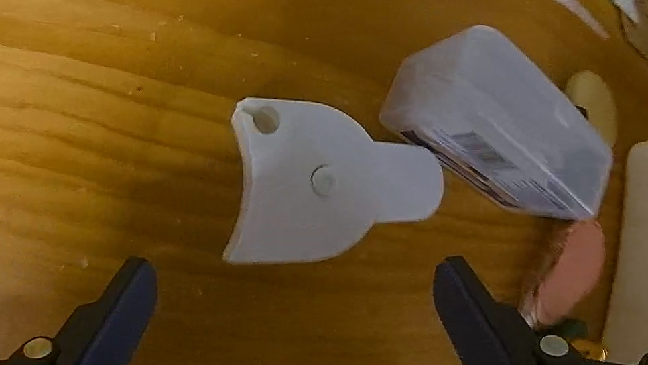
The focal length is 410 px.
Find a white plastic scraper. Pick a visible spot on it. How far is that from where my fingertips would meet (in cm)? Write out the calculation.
Where the fingertips would meet: pixel (290, 259), depth: about 13.1 cm
White plastic scraper: pixel (321, 180), depth: about 13.4 cm
Forward = object depth - fingertip depth = 13.4 - 13.1 = 0.3 cm
Right of the fingertips: about 1.0 cm
Down from the fingertips: about -2.6 cm
Total distance = sqrt(forward^2 + right^2 + down^2) = sqrt(0.3^2 + 1.0^2 + (-2.6)^2) = 2.8 cm
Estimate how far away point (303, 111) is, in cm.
13.4
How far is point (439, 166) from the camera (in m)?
0.153
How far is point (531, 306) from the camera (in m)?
0.167
